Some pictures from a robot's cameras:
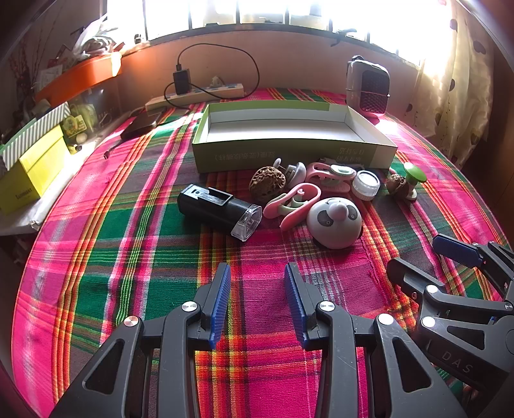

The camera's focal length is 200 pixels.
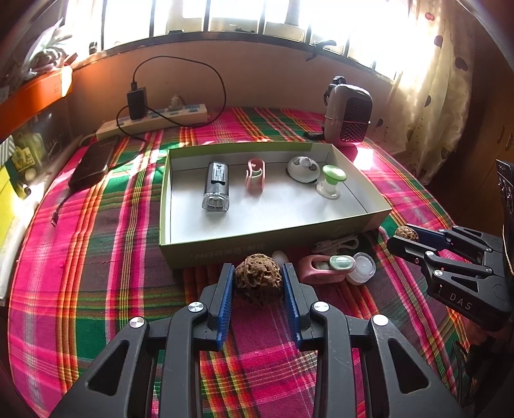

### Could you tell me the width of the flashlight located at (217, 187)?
About 0.025 meters across.

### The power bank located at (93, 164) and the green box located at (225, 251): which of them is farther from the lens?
I'd go with the power bank.

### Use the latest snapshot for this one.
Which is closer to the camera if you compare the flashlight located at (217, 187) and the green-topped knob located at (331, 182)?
It's the flashlight.

